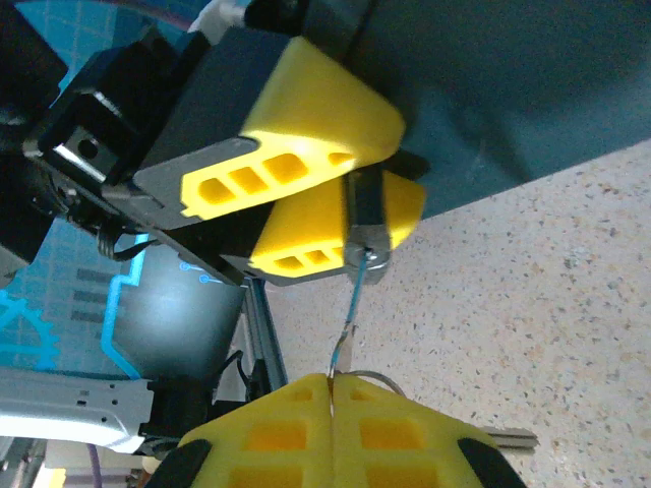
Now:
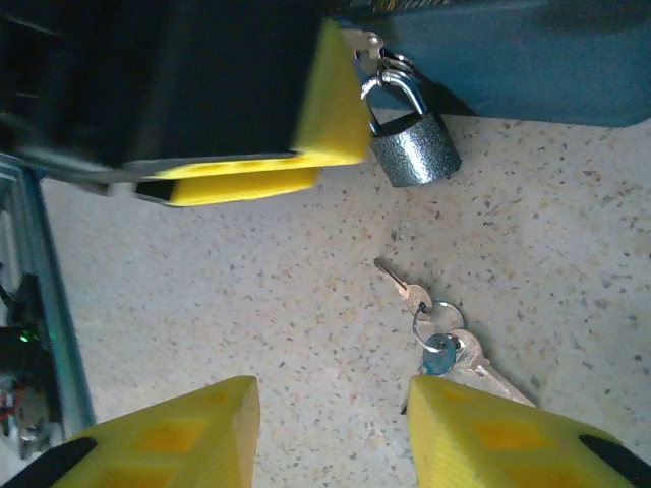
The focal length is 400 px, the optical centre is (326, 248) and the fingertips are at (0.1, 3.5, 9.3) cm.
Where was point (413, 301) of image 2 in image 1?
[603, 327]
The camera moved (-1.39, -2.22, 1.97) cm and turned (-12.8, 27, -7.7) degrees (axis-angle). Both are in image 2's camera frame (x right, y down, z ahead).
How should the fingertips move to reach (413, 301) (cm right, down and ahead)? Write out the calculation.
In image 1: (603, 327)
Lens distortion: small
With the camera's turn undone = (603, 327) rotated by (12.8, -27, 7.7) degrees = (372, 248)
Parallax in y = 248 - 301 = -53 px
Pixels from centre = 248 - 248 = 0 px
Depth = (focal length * move down - pixels from centre * move ahead) / parallax = (400 * (-2.22) - 0 * 1.97) / (-53) = (-888 - 0) / (-53) = -888 / (-53) = 16.8 cm
Right of the camera = (x - centre x) * depth / focal length = (413 - 326) * 16.8 / 400 = 3.7 cm
Down from the camera = (y - centre y) * depth / focal length = (301 - 248) * 16.8 / 400 = 2.2 cm
Offset = (right, down, depth) - fingertips = (3.7, 2.2, 16.8) - (0.1, 3.5, 9.3) = (3.6, -1.3, 7.5) cm
Would closing now pinch that exact spot? no
